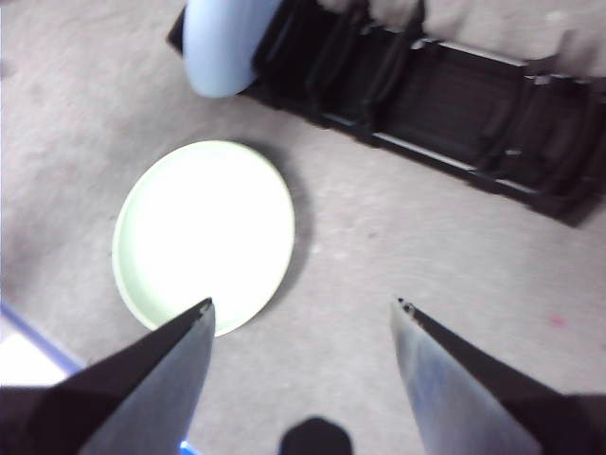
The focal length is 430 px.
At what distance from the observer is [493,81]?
14.95 inches

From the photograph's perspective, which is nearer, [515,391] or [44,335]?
[515,391]

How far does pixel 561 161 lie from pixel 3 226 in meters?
0.618

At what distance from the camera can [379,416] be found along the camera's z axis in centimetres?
35.5

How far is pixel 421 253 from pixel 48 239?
430mm

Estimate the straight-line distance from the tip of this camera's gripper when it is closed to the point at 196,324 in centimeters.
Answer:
3.9

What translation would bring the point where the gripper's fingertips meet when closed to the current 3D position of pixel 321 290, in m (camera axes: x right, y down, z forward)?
(0.010, 0.034, 0.261)

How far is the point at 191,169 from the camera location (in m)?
0.464

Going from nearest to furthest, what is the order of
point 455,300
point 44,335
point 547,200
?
point 547,200 < point 455,300 < point 44,335

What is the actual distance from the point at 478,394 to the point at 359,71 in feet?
1.262

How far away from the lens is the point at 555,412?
0.063 meters

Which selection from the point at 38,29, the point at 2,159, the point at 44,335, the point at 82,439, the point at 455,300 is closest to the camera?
the point at 82,439

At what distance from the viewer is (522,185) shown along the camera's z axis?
0.341 metres

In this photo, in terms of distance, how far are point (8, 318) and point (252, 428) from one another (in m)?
0.335

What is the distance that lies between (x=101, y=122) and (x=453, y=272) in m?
0.443

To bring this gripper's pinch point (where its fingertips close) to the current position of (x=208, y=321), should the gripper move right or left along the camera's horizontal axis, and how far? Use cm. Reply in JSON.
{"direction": "left", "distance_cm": 2.8}

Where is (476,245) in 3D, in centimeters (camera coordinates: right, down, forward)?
(14.0, 1.6, 36.0)

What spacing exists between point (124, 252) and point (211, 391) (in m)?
0.176

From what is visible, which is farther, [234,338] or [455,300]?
[234,338]

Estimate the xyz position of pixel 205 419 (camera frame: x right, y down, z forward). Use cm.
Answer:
(-9.8, 18.1, 40.1)

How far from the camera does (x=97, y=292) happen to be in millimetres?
471

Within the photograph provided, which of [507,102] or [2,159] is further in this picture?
[2,159]

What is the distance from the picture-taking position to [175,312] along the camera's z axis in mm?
436

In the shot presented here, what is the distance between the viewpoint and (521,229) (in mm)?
352

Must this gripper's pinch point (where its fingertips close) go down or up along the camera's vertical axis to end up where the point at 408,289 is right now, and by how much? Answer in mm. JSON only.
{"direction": "down", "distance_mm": 29}

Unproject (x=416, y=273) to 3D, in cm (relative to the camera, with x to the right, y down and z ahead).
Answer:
(9.2, 4.1, 37.1)

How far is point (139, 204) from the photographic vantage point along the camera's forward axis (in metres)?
0.464
